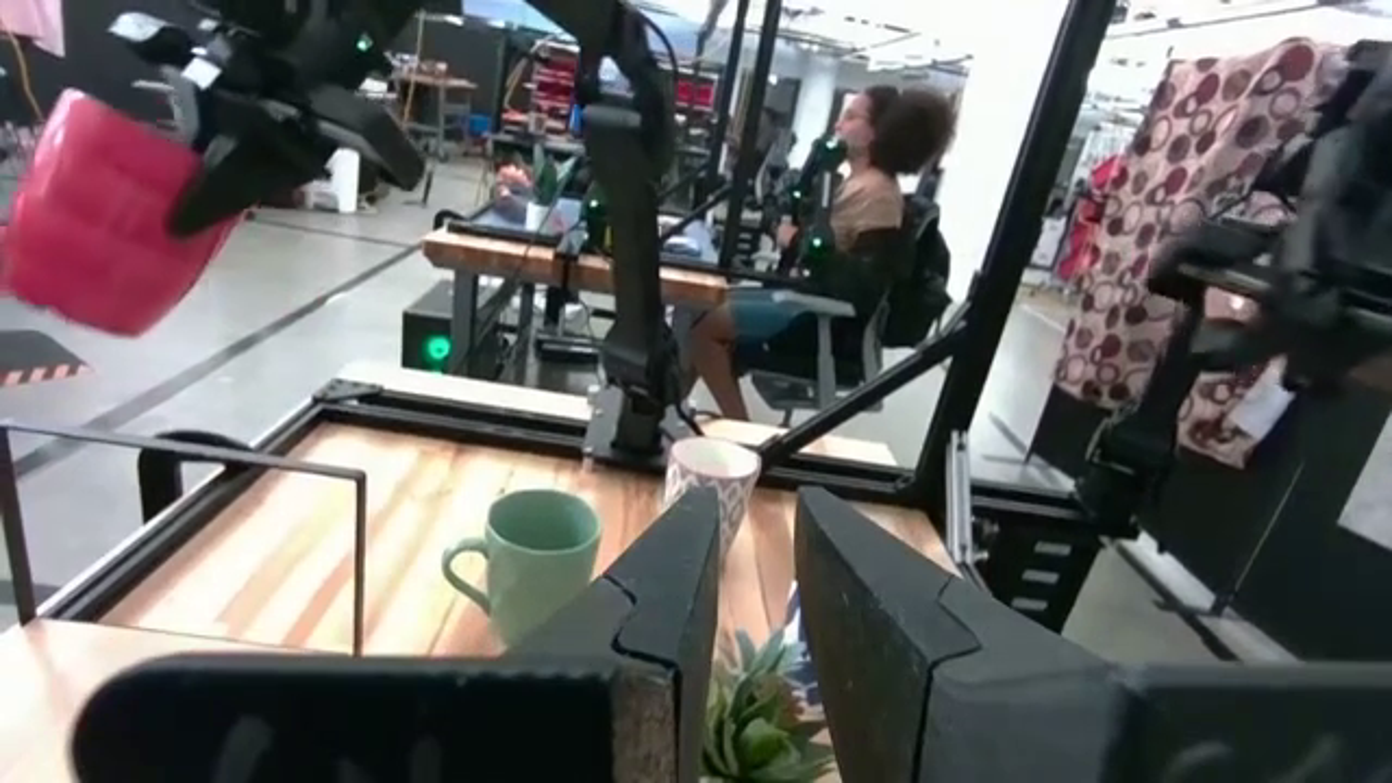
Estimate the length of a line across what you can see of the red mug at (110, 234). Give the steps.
Actual span ≈ 10.6 cm
Endpoints: (68, 319), (160, 136)
Span in pixels = √((160 − 68)² + (319 − 136)²) = 205 px
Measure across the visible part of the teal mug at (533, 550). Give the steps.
Actual span ≈ 11.1 cm
Endpoints: (477, 601), (586, 503)
Span in pixels = √((586 − 477)² + (601 − 503)²) = 147 px
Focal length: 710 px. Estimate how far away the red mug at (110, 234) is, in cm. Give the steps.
Depth = focal length × actual span / span in pixels = 710 × 10.6 / 205 = 36.7 cm
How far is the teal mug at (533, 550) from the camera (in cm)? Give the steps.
Depth = focal length × actual span / span in pixels = 710 × 11.1 / 147 = 53.6 cm
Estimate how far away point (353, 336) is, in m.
3.303
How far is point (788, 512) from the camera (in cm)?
81.0
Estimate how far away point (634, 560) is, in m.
0.078
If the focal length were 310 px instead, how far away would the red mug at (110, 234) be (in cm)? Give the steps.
Depth = focal length × actual span / span in pixels = 310 × 10.6 / 205 = 16.0 cm
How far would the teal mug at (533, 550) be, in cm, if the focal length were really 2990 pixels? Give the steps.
Depth = focal length × actual span / span in pixels = 2990 × 11.1 / 147 = 225.8 cm
